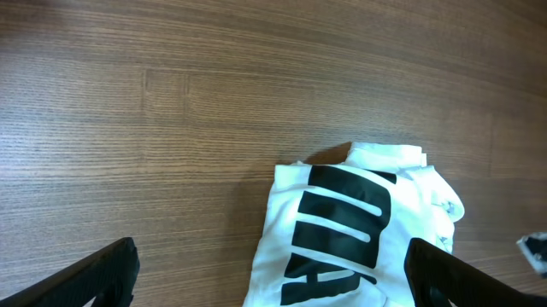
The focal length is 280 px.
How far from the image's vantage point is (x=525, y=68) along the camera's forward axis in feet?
1.461

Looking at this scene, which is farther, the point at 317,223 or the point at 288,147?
the point at 288,147

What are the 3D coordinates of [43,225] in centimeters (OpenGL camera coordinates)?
(-18.4, -5.7, -21.9)

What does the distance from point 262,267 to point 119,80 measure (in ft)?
0.674

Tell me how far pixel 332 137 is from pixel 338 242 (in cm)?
12.0

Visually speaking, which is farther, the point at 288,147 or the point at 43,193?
the point at 288,147

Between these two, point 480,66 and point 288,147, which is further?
point 480,66

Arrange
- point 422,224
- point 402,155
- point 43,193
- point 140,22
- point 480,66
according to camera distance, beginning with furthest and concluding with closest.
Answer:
point 480,66
point 402,155
point 422,224
point 140,22
point 43,193

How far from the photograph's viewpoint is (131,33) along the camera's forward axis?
24.2cm

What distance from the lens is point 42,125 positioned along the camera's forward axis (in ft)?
0.719

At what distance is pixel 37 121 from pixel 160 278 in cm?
16.6

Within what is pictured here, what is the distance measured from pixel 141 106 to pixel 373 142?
0.835 feet

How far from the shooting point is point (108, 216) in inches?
9.26

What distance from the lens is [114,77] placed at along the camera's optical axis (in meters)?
0.237

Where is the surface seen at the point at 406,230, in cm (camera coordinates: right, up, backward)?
(12.4, -7.2, -25.9)

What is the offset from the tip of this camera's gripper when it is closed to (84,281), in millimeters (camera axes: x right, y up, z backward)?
(-47, 2, 26)

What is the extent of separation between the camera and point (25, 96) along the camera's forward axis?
215mm

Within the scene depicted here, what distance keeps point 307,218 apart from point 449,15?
0.358 meters

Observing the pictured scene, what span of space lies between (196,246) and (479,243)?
40.5 centimetres

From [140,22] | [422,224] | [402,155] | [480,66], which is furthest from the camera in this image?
[480,66]

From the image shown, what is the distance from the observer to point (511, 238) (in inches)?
17.01

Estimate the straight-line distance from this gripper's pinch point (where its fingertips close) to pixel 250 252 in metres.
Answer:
0.197

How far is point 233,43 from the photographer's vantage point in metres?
0.274

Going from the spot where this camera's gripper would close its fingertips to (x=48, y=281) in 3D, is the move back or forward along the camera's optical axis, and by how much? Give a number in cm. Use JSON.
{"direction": "back", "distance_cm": 3.1}

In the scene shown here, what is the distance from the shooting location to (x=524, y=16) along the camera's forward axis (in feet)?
1.454

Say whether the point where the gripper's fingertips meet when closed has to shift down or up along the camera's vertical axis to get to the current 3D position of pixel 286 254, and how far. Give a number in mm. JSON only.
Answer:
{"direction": "down", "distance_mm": 52}

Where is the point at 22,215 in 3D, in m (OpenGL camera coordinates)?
(-0.196, -0.048, -0.214)
